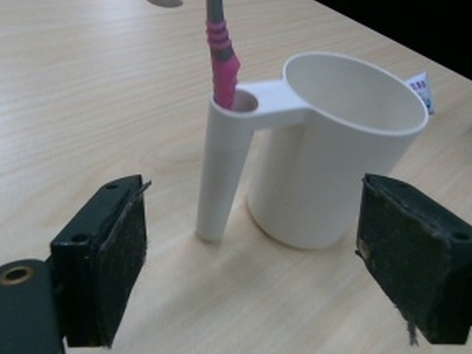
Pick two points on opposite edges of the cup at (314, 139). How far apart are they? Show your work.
Real size ~ 11.5 cm
Opposite edges: (304, 247), (323, 54)
Size in pixels = sqrt((323 - 304)**2 + (247 - 54)**2) = 194 px
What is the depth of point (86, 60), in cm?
33.9
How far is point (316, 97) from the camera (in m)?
0.220
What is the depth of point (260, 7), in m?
0.528
